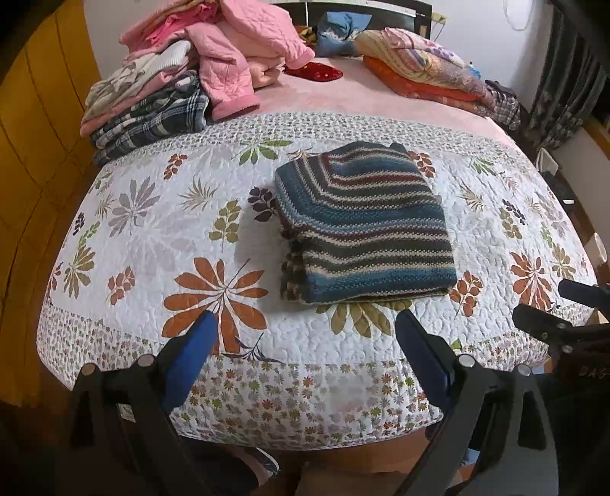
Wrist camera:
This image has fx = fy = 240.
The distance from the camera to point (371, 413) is 226 mm.
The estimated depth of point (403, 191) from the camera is 320 mm.
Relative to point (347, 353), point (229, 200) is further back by 139 mm.
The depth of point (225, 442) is 211 mm.
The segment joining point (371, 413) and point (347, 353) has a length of 86 mm.
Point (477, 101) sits 677 mm from the camera.
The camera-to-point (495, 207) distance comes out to 410 mm.
